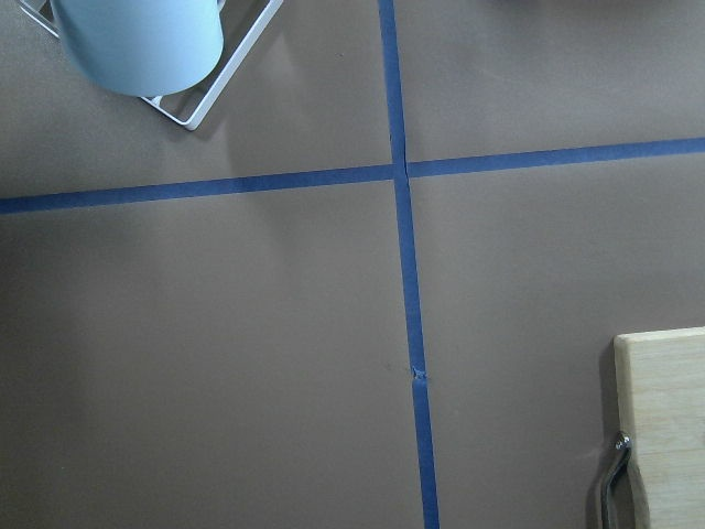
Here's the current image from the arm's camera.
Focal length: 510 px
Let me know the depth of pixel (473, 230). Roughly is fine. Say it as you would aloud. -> Thirteen inches.
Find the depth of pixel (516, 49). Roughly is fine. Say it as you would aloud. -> Thirteen inches.
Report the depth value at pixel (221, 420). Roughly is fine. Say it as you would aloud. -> Thirteen inches.
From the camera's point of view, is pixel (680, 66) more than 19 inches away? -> No.
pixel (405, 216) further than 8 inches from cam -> Yes.
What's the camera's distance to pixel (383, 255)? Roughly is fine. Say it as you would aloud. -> Thirteen inches.
